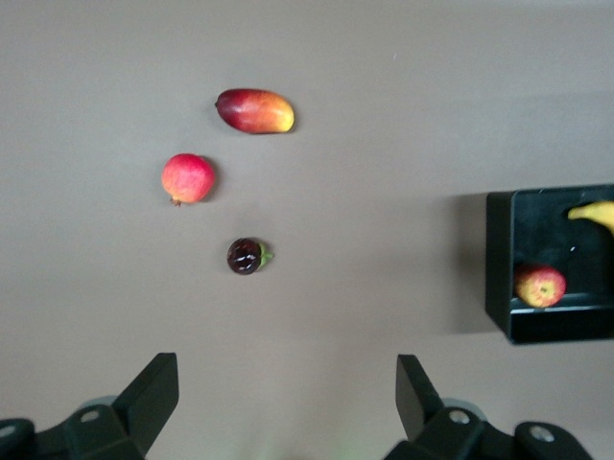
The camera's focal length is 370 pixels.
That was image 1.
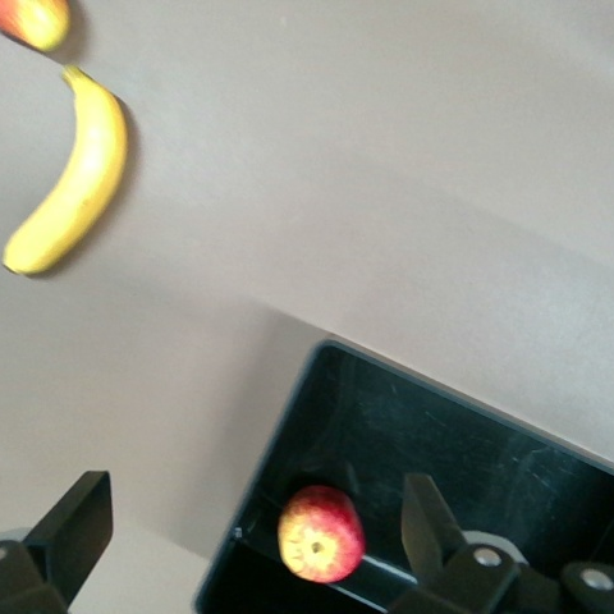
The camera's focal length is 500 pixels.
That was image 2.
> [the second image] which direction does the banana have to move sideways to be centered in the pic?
Right
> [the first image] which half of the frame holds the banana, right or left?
Right
